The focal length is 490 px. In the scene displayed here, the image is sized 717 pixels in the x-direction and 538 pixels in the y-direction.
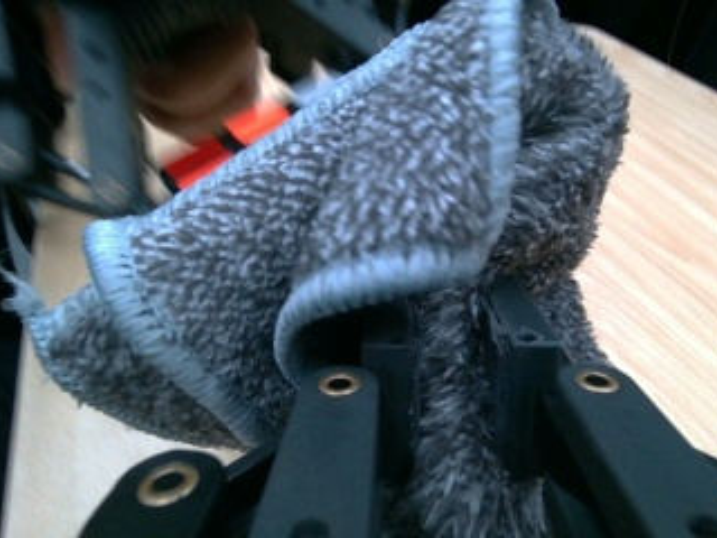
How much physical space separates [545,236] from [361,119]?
0.129 feet

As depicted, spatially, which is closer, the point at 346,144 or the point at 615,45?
the point at 346,144

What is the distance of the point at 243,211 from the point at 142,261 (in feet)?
0.06

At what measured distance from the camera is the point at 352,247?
0.243 ft

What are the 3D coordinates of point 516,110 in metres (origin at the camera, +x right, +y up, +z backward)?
(0.025, 0.025, -0.076)

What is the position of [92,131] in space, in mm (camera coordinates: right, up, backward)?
(-58, 30, -111)

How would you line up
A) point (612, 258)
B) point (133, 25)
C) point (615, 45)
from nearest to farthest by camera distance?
point (133, 25) → point (612, 258) → point (615, 45)

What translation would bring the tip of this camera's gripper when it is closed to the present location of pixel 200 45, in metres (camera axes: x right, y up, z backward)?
(-0.066, 0.074, -0.040)

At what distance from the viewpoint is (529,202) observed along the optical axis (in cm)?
8.4

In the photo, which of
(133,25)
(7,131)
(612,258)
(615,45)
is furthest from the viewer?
(615,45)

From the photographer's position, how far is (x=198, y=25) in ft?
0.47

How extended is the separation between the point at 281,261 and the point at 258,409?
0.090ft

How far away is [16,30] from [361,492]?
0.12 meters

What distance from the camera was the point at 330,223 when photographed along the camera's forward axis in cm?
7.7

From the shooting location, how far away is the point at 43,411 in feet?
0.68

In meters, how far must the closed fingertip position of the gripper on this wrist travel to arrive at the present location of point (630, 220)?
0.26

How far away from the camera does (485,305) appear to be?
0.08 m

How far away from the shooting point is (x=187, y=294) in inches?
3.11

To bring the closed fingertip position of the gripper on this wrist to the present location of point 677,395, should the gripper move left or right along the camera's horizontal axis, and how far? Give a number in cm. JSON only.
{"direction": "right", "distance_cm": 13.2}

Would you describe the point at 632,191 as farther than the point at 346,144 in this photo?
Yes

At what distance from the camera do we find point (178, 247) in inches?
3.12

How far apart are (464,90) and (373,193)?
2.2 centimetres

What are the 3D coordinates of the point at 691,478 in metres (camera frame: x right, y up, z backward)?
(0.035, -0.022, -0.049)

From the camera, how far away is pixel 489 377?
81mm

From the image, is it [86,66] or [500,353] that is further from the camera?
[86,66]

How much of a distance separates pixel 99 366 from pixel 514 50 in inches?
3.41

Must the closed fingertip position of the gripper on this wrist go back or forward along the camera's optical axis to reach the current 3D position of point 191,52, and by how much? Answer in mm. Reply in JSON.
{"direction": "forward", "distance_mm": 41}
